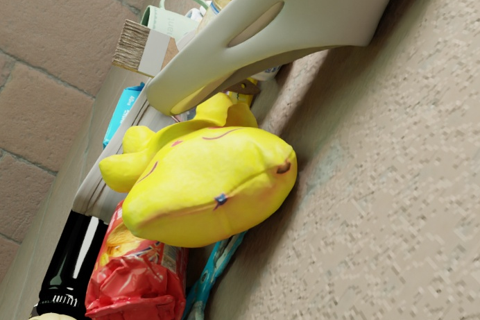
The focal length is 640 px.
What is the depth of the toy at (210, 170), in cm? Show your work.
Opposite edges: (121, 218), (294, 151)
Actual span across the line of sight ≈ 14.7 cm
Span in pixels = √((294 − 121)² + (218 − 151)²) = 186 px
Distance from the camera = focal length × actual span / span in pixels = 640 × 14.7 / 186 = 50.6 cm
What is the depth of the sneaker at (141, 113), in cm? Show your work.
Opposite edges: (159, 31), (105, 222)
Actual span across the line of sight ≈ 21.3 cm
Span in pixels = √((159 − 105)² + (222 − 31)²) = 198 px
Distance from the camera = focal length × actual span / span in pixels = 640 × 21.3 / 198 = 68.8 cm
